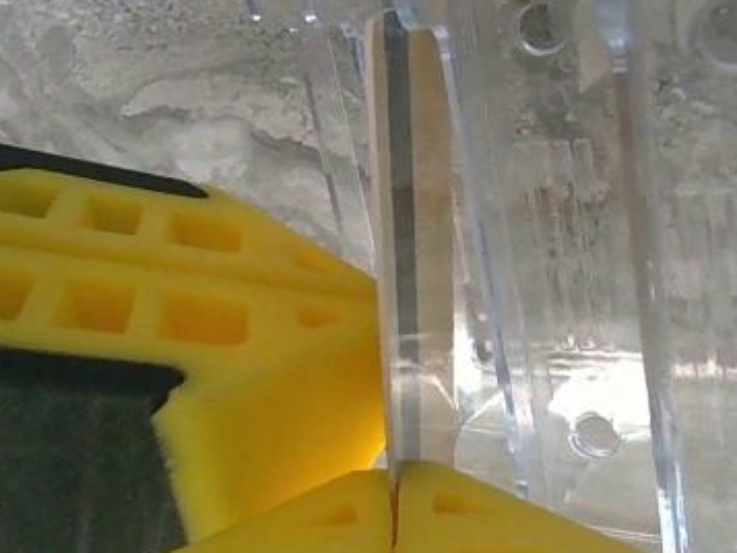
How far is the fingertip position from the card @ (411, 225)?

approx 3.3 centimetres

